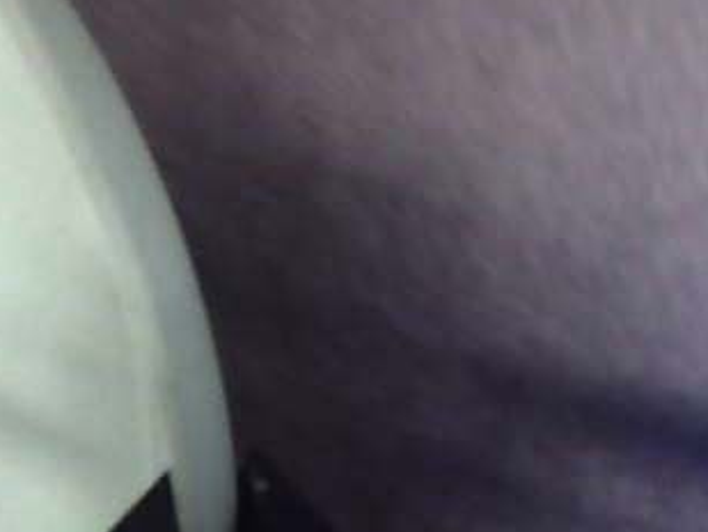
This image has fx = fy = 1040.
| far object the spot at pixel 324,324 vs the spot at pixel 262,512 | spot at pixel 324,324 |
| far object the spot at pixel 690,3 vs the spot at pixel 303,402 | spot at pixel 303,402 |
| true distance the spot at pixel 690,3 to the spot at pixel 262,512 (cm) | 10.1 |
